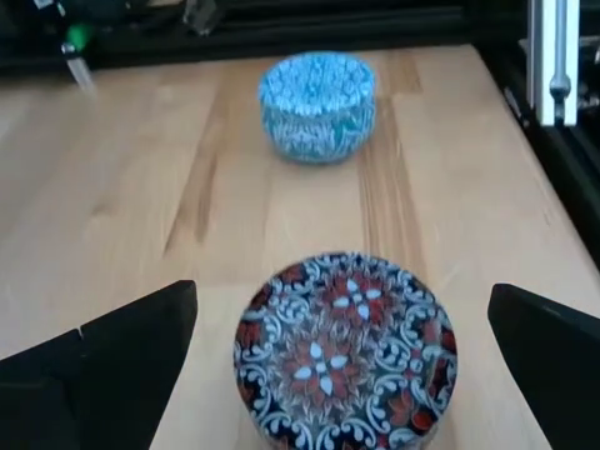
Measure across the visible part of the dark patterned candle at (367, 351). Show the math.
Actual size ≈ 5.9 cm
Endpoints: (234, 351), (456, 351)
Size in pixels = 456 - 234 = 222 px
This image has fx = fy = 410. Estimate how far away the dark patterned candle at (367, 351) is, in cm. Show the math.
Distance = focal length × actual size / size in pixels = 410 × 5.9 / 222 = 10.9 cm
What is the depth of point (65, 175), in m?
0.239
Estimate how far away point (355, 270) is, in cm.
12.4
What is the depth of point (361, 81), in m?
0.206
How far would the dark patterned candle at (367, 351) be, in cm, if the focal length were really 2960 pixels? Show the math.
Distance = focal length × actual size / size in pixels = 2960 × 5.9 / 222 = 78.7 cm
